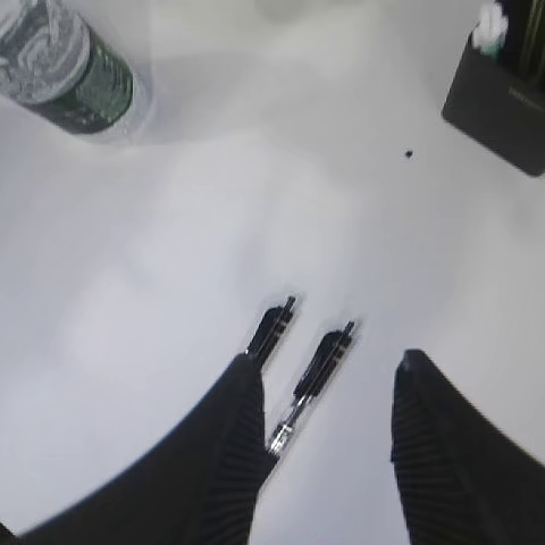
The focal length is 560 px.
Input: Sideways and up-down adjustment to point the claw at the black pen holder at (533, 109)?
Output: Right 105mm and up 23mm
